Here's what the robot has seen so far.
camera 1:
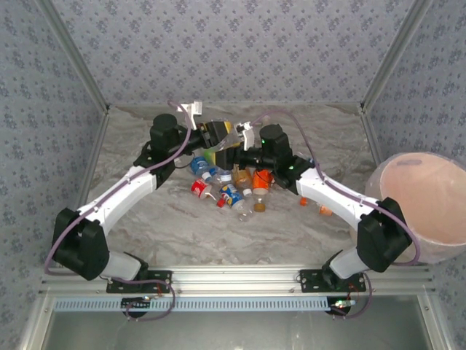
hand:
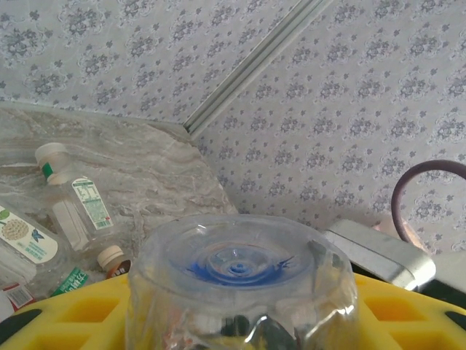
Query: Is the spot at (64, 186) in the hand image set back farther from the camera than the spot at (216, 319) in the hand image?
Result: Yes.
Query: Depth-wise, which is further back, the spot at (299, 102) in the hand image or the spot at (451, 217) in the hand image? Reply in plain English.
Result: The spot at (299, 102) in the hand image, it's more distant.
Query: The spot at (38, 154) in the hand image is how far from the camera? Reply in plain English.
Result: Maybe 39.1 centimetres.
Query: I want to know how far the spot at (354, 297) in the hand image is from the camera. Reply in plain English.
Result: 6.8 centimetres or so.
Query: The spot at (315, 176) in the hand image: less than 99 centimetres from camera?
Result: Yes.
